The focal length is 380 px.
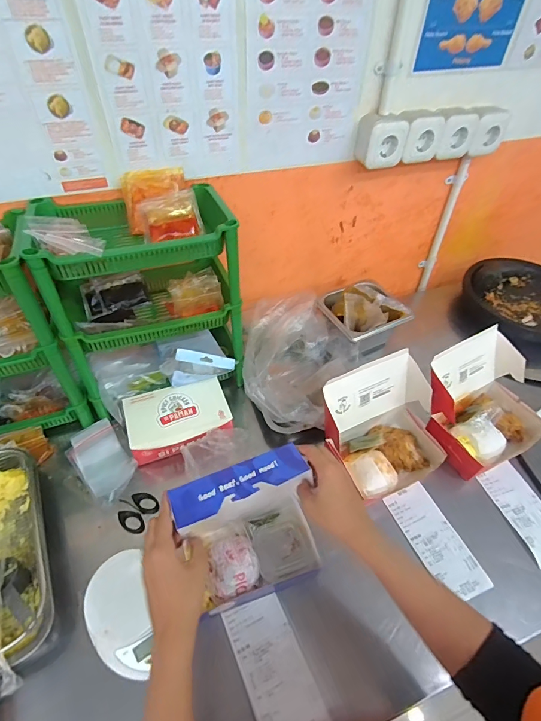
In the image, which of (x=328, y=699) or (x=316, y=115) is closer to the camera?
(x=328, y=699)

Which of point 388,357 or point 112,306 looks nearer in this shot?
point 388,357

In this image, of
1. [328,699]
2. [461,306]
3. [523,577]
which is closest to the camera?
[328,699]

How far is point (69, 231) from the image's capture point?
0.520m

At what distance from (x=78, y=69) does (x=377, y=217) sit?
0.640 meters

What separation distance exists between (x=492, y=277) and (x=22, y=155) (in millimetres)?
1035

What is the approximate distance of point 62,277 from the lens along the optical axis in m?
0.539

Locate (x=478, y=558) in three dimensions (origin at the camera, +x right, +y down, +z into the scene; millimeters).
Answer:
(321, 306, 590)

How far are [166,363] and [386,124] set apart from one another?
0.592 meters

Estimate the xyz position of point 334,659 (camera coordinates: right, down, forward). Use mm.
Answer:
(84, 396, 505)

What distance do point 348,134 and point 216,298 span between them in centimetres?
41.2

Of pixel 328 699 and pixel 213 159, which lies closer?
pixel 328 699

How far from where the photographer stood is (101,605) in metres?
0.505

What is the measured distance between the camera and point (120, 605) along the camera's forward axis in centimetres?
51.3

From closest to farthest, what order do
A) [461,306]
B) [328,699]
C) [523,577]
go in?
[328,699]
[523,577]
[461,306]

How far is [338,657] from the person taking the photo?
508mm

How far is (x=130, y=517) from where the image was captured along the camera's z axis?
610mm

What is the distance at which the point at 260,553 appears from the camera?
1.784 feet

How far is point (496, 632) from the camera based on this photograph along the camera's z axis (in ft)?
1.278

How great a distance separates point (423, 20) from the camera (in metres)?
0.643

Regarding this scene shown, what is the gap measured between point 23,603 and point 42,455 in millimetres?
245

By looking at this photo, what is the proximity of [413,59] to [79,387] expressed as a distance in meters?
0.830

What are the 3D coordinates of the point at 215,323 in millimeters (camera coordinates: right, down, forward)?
(-99, -67, 693)
